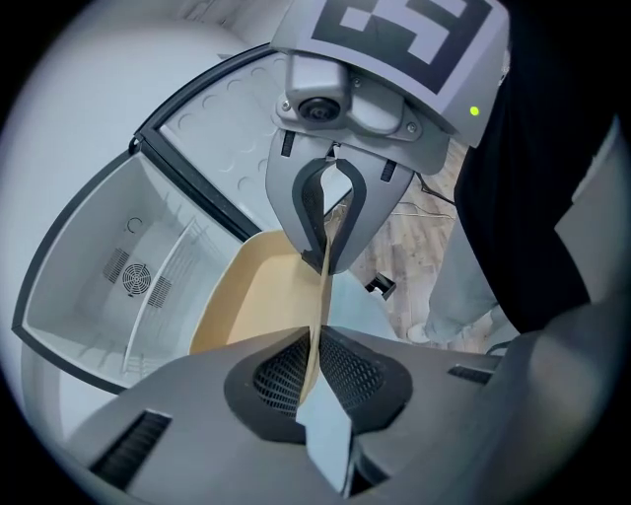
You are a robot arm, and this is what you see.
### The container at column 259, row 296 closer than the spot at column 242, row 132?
yes

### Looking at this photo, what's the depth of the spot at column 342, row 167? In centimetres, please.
10.0 cm

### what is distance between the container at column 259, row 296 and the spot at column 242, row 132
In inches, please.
12.6 in

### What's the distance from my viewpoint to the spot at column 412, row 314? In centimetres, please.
78.5 cm

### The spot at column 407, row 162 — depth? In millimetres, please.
85 mm

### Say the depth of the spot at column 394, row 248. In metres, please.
1.080 m

